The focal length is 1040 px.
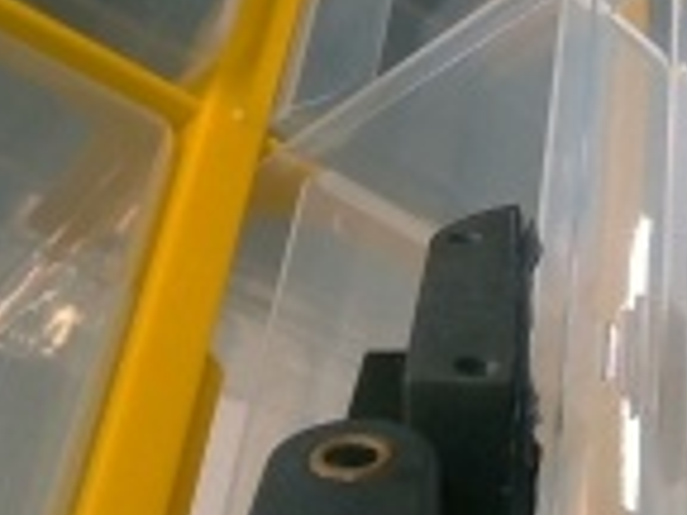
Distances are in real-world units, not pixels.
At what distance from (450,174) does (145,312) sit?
54 mm

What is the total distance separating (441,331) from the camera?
88mm

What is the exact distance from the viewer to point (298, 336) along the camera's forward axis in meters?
0.181

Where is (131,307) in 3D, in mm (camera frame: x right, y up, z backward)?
(-32, -8, -169)

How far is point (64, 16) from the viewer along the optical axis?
17.8 cm

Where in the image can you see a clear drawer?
(617, 121)

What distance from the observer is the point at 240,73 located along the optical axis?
0.618 ft

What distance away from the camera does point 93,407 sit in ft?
0.530

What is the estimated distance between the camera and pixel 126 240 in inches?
7.01

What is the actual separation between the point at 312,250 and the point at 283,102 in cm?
2.7

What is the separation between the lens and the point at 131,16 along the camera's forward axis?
18.2cm

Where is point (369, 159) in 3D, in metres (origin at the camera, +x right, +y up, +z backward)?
(0.005, 0.017, -0.184)

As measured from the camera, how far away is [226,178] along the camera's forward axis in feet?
0.592
